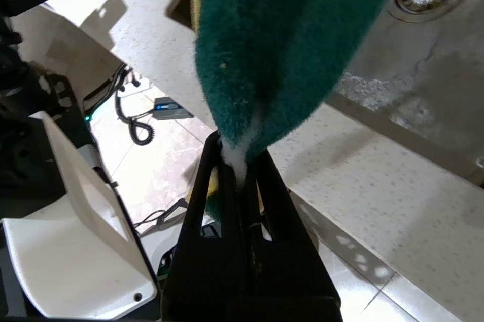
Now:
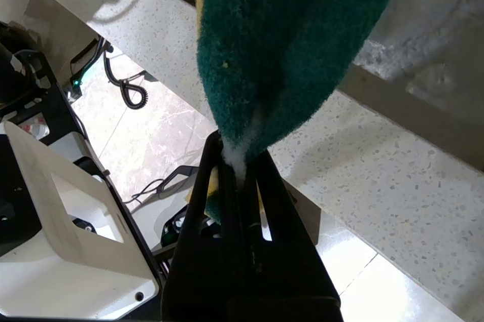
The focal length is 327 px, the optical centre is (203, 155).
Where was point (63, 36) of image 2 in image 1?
[79, 75]
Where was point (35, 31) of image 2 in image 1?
[53, 70]
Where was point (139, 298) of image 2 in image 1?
[137, 299]
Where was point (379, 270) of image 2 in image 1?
[378, 315]
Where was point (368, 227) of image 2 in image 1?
[351, 220]
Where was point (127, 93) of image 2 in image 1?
[135, 130]
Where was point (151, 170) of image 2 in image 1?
[153, 205]
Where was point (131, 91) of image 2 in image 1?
[138, 128]
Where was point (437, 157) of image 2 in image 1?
[409, 157]
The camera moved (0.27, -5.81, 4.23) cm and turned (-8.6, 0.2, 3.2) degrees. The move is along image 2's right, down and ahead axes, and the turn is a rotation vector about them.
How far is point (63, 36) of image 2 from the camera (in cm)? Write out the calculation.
Same point in image 1: (79, 75)
Lens distortion: small
With the camera's turn undone = (79, 75) rotated by (8.6, -0.2, -3.2) degrees = (66, 28)
Shift in y = 28 - 36 = -8 px, too small to triangulate
Estimated depth: about 202.1 cm
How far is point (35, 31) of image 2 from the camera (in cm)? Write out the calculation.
Same point in image 1: (53, 70)
Lens distortion: small
With the camera's turn undone = (53, 70) rotated by (8.6, -0.2, -3.2) degrees = (38, 24)
Shift in y = 24 - 31 = -7 px, too small to triangulate
Estimated depth: about 218.3 cm
